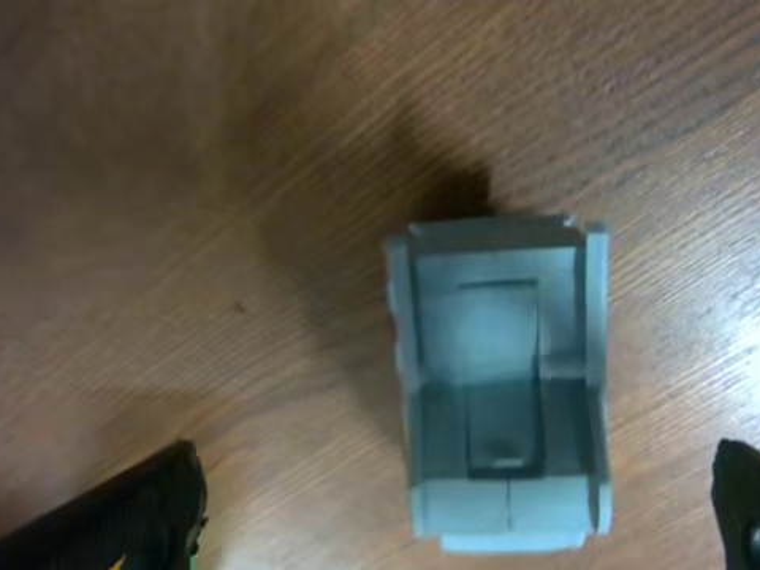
gripper to the grey block at pixel [497, 290]: go left or go right? Answer: right
Quick check: fingertips to the grey block at pixel [497, 290], along the approach axis, how far in centimetres? Roughly is fine. Say it as you would aloud. Answer: three centimetres
